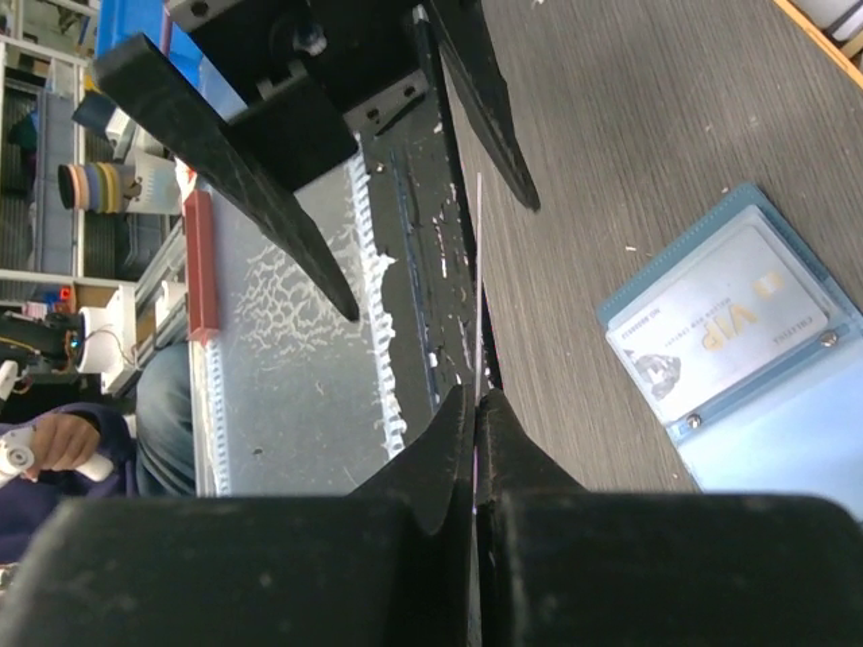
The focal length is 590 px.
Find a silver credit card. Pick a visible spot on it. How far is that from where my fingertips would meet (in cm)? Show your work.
Where the fingertips would meet: pixel (474, 401), depth ≈ 14.9 cm
Silver credit card: pixel (734, 313), depth ≈ 26.2 cm
Forward = object depth - fingertip depth = 26.2 - 14.9 = 11.3 cm
Right of the fingertips ≈ 11.5 cm
Down from the fingertips ≈ -2.6 cm
Distance = √(forward² + right² + down²) = √(11.3² + 11.5² + (-2.6)²) = 16.3 cm
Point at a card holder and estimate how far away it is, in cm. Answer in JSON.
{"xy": [797, 414], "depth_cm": 24.7}
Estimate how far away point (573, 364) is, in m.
0.346
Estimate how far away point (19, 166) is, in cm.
329.3
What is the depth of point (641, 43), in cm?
32.5
